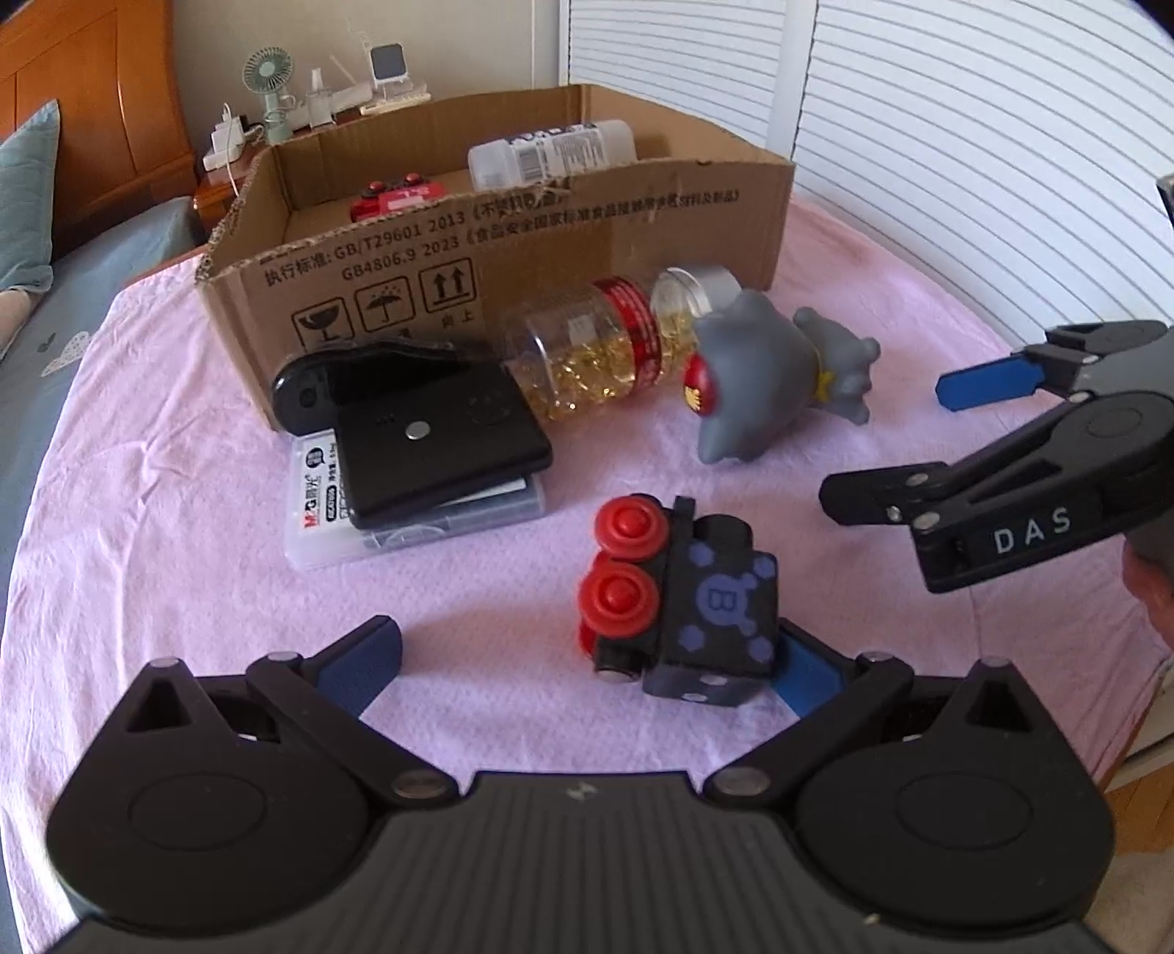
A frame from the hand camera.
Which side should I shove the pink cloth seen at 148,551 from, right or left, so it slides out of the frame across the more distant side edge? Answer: Left.
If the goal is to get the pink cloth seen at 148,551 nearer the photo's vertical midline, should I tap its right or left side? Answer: Left.
